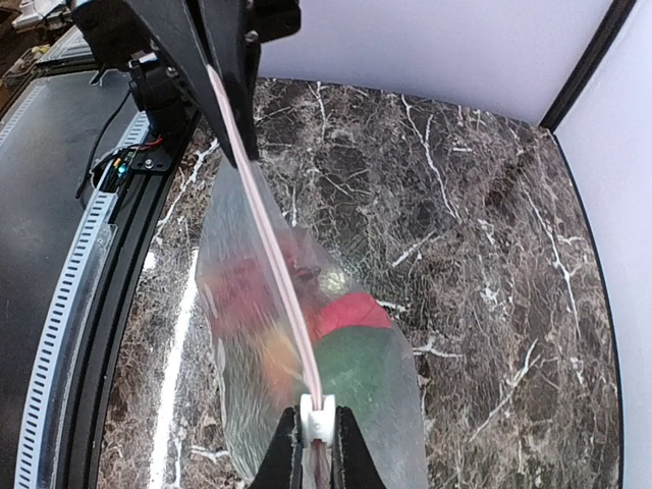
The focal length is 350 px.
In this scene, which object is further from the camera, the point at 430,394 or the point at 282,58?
the point at 282,58

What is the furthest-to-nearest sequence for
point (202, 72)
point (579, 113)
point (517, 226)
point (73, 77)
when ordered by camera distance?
1. point (73, 77)
2. point (579, 113)
3. point (517, 226)
4. point (202, 72)

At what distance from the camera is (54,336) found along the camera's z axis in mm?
354

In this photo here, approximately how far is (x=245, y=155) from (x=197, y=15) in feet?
0.182

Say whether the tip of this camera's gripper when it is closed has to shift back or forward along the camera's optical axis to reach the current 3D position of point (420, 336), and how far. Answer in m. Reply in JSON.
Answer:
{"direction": "forward", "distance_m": 0.303}

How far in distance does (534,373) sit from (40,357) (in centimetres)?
64.7

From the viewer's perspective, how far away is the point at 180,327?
38.2 centimetres

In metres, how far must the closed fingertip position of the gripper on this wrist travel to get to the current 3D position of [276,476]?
0.035

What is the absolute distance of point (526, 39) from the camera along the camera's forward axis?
507 mm

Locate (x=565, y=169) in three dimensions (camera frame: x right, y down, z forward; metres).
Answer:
(0.498, -0.151, 0.564)

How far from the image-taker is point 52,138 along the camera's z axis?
0.511 metres

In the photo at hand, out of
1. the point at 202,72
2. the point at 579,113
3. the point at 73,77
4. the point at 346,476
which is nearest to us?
the point at 346,476

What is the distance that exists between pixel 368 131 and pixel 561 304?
412 mm

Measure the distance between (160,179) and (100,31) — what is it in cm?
40.1

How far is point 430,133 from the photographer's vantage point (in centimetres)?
56.4

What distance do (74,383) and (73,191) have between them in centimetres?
29.9

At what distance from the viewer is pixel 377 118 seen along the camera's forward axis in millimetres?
572

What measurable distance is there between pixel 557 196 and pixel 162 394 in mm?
689

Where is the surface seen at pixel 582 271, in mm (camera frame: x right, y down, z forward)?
(434, 42, 456)

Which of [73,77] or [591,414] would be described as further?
[73,77]

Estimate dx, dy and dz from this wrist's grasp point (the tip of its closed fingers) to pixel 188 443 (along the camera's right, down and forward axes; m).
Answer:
(-0.139, 0.163, 0.227)

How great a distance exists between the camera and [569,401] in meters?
0.358

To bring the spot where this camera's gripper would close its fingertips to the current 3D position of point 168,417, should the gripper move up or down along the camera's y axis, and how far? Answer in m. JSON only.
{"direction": "down", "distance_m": 0.138}

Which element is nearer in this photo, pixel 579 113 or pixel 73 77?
pixel 579 113

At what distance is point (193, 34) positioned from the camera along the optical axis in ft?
0.320

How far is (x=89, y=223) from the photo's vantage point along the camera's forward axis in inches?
17.15

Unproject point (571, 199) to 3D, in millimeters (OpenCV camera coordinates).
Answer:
(473, -86, 527)
